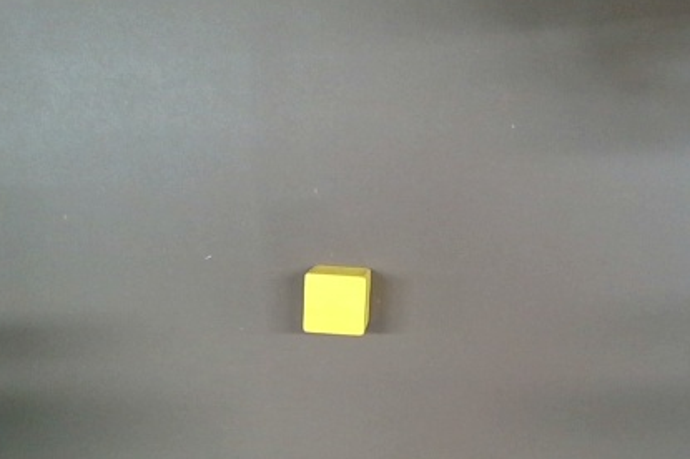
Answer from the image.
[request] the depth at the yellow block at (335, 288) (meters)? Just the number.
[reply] 0.517
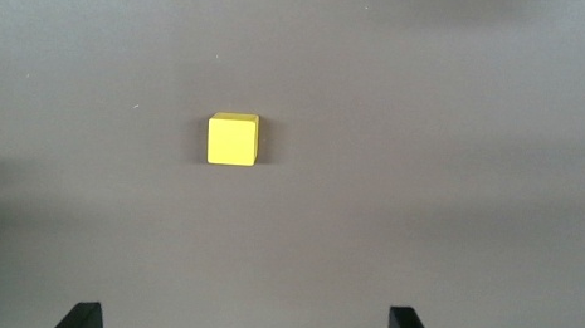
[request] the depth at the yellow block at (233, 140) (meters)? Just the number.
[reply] 0.517
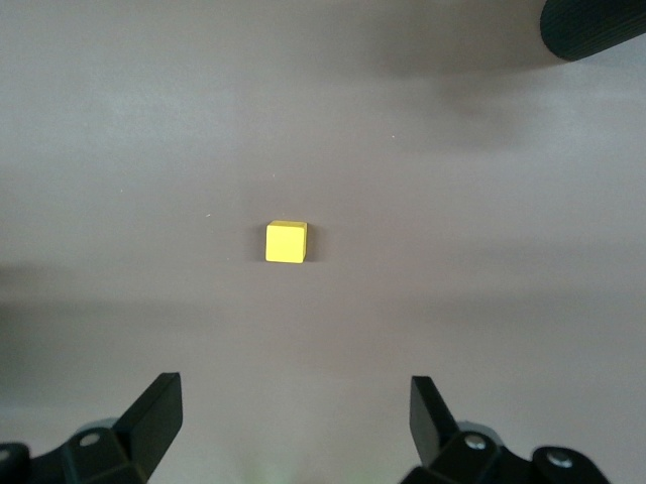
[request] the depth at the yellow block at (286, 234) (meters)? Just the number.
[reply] 0.516
